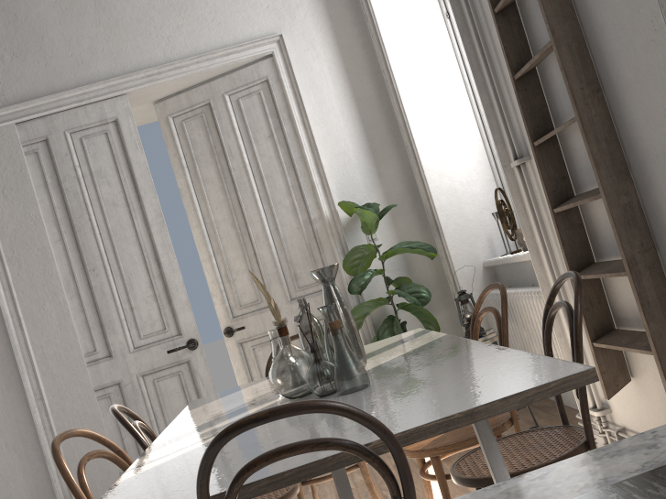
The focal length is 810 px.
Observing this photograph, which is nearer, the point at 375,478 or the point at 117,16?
the point at 375,478

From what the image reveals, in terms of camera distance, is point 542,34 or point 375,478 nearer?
point 542,34

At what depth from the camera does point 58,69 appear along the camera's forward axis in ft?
19.0

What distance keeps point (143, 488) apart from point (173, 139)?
4.59 metres

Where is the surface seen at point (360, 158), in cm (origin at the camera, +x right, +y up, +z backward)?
(20, 66, -586)

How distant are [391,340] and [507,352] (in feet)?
4.86

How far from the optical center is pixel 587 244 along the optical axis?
117 inches

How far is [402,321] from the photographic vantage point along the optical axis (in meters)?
5.59

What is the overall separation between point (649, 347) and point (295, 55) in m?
3.99

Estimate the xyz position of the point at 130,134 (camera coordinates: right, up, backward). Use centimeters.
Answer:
(-142, 81, -580)

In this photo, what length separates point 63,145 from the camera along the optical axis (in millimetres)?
5772

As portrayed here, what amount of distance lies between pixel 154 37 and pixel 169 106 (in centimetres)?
56

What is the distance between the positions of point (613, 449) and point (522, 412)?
4.65 m

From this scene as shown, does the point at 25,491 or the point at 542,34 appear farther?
the point at 25,491

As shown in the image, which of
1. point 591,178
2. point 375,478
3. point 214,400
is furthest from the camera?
point 375,478

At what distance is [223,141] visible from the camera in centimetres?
605

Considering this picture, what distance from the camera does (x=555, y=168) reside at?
2.96 m

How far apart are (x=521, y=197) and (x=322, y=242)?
2428 mm

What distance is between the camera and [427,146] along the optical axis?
18.1 feet

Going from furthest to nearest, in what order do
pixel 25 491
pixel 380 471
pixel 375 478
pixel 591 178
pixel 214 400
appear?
1. pixel 25 491
2. pixel 375 478
3. pixel 214 400
4. pixel 591 178
5. pixel 380 471

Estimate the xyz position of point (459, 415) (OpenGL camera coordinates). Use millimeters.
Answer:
(250, -327, -1594)

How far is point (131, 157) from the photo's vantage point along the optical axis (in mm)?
5794

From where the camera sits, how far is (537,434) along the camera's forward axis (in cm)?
257
